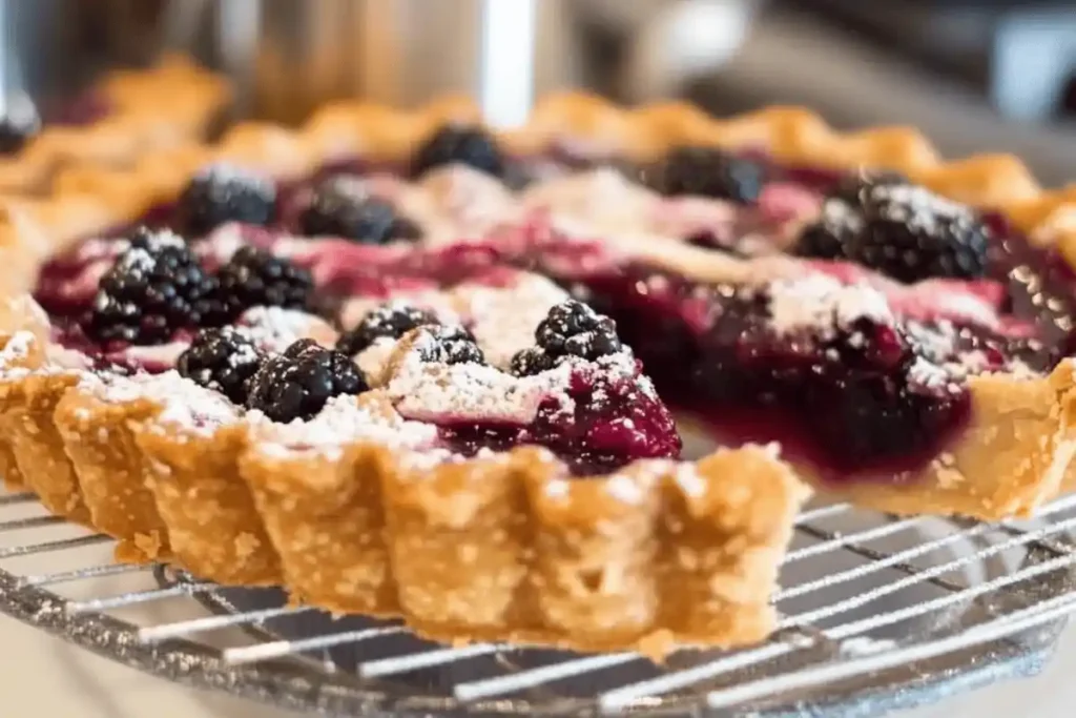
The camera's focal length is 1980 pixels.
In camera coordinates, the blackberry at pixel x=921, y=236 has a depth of 37.7 cm.
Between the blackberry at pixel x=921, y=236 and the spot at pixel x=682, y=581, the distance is 11.5 cm.
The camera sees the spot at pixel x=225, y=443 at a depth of 30.1 cm.
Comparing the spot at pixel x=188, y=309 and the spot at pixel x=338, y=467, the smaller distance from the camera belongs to the spot at pixel x=338, y=467.
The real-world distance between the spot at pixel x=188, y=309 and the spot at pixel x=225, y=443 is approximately 6.0 cm.
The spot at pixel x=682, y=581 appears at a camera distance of 29.1 cm.
